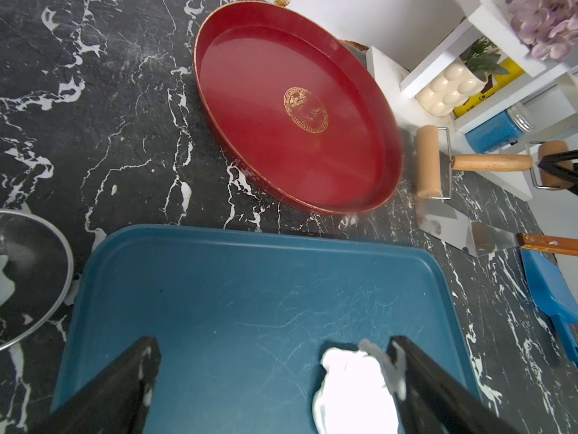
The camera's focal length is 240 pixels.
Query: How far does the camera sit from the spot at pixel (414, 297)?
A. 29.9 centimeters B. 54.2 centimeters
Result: A. 29.9 centimeters
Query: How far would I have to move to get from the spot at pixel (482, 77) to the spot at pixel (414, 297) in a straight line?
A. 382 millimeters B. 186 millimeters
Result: A. 382 millimeters
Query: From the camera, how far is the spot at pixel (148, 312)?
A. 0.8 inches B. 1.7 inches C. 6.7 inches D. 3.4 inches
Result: C. 6.7 inches
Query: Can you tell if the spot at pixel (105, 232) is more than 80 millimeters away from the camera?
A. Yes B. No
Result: A. Yes
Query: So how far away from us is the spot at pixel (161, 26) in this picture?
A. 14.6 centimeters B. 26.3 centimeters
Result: B. 26.3 centimeters
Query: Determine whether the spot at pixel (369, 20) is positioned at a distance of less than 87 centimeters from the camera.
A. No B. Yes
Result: B. Yes
